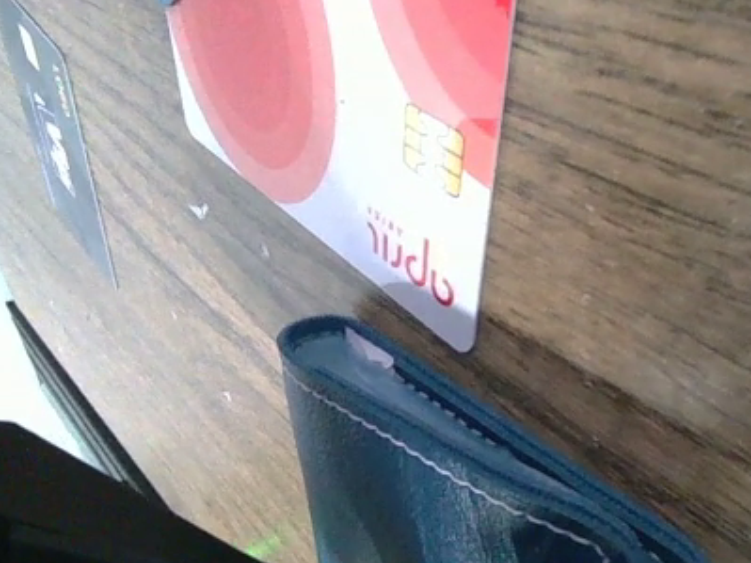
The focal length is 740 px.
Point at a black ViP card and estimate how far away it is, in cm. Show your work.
Location: (36, 63)
Endpoints: (20, 4), (97, 266)
Size in pixels = sqrt((97 - 20)^2 + (266 - 4)^2) = 273 px
True size: about 8.4 cm
Distance from the camera = focal length * true size / size in pixels = 740 * 8.4 / 273 = 22.8 cm
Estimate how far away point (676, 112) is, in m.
0.065
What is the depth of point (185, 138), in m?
0.152
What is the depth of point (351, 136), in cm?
10.4
